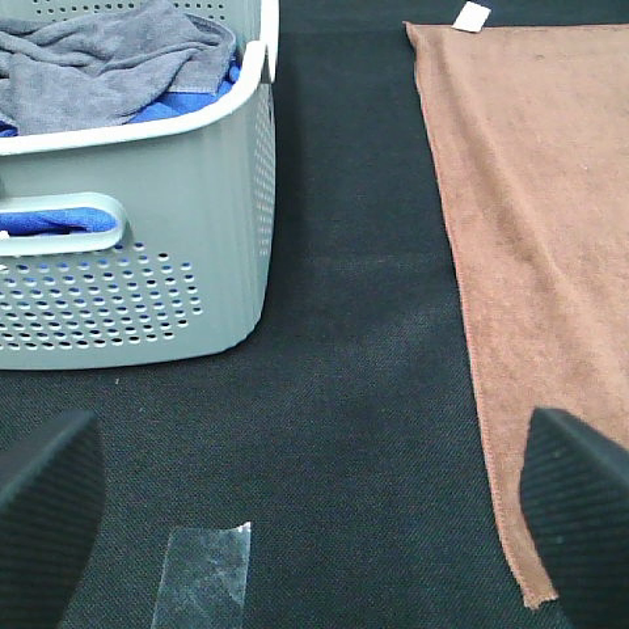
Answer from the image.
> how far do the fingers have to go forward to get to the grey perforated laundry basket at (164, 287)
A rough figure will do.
24 cm
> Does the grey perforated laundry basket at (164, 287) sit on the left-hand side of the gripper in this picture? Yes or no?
yes
